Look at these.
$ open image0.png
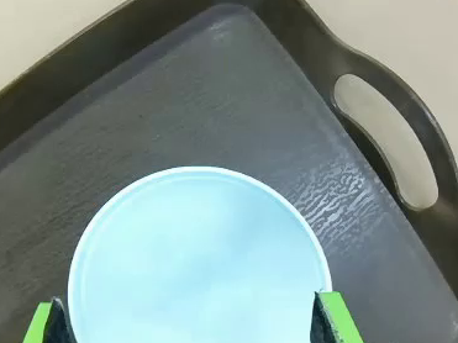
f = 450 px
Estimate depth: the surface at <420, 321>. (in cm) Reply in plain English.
The depth is 23 centimeters.
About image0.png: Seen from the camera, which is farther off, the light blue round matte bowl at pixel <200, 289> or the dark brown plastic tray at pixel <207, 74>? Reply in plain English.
Looks like the dark brown plastic tray.
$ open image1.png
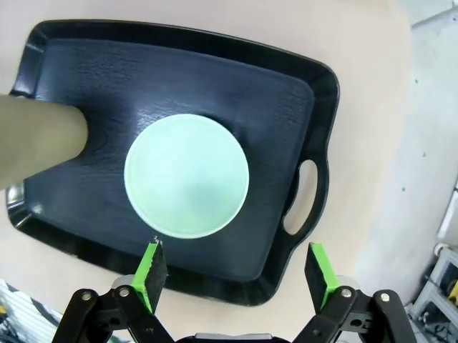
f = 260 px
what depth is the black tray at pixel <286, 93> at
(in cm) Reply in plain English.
27 centimeters from the camera.
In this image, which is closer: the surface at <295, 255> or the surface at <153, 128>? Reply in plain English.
The surface at <153, 128> sits closer.
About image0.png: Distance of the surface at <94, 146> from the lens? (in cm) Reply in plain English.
It's roughly 25 centimeters from the lens.
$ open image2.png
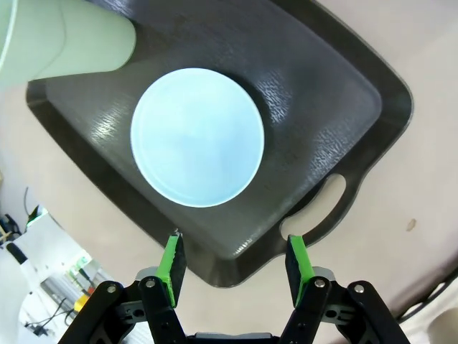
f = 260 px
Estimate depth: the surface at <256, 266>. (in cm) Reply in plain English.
Roughly 26 centimeters.
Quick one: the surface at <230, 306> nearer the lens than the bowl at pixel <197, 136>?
Nope.
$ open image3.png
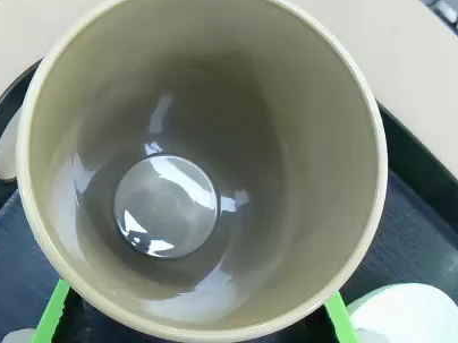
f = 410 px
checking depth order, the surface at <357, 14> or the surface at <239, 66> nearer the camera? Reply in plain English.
The surface at <239, 66>.
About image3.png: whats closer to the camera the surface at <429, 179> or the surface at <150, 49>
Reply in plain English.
The surface at <150, 49> is closer to the camera.
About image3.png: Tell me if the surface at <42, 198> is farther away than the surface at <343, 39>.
Nope.
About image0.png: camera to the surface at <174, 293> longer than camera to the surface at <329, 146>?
Nope.
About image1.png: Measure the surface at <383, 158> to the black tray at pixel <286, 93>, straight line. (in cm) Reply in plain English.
I get 15 centimeters.
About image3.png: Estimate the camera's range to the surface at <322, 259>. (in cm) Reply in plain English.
Maybe 10 centimeters.
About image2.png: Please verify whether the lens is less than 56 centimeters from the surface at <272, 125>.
Yep.
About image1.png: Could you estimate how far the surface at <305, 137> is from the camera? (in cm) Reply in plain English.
Around 27 centimeters.
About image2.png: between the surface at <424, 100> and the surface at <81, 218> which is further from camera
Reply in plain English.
The surface at <81, 218> sits farther back.
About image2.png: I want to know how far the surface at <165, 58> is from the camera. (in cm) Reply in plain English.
It's 25 centimeters away.
